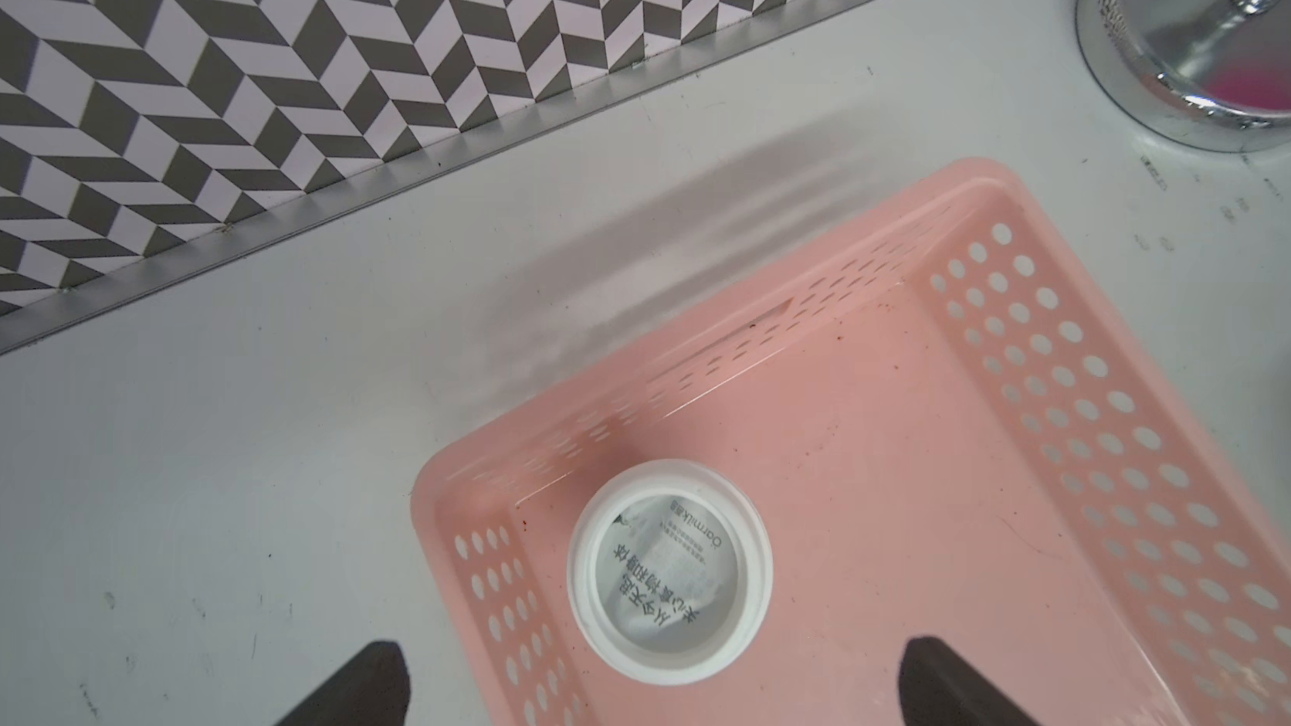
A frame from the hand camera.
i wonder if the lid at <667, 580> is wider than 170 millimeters No.
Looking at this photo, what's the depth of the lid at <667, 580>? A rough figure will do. 18 centimeters.
